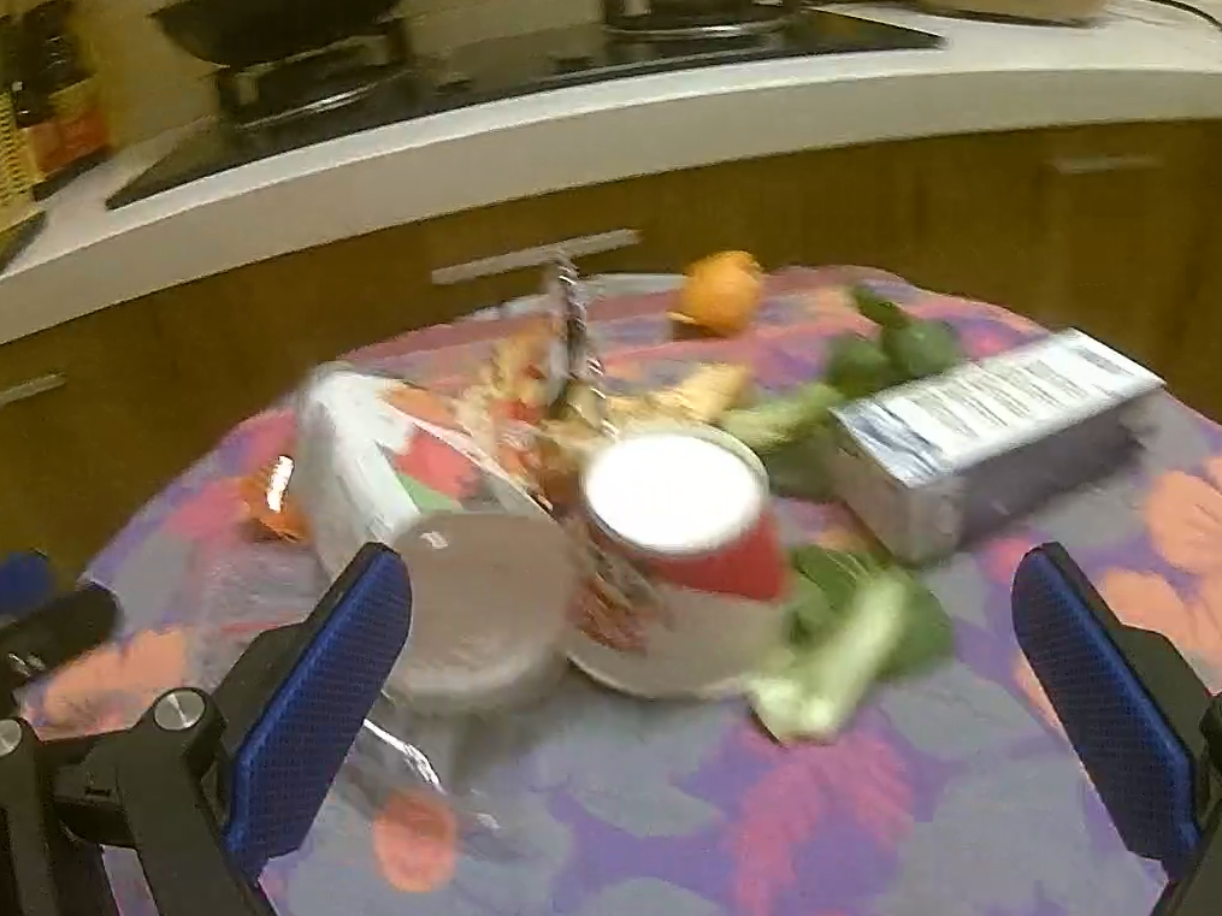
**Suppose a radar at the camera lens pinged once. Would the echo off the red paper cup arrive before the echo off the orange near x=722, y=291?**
yes

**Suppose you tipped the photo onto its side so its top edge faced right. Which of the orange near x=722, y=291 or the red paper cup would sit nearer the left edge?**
the red paper cup

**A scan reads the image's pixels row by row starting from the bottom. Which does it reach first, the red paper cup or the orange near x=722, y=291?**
the red paper cup

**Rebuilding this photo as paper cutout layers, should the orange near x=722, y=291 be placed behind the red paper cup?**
yes

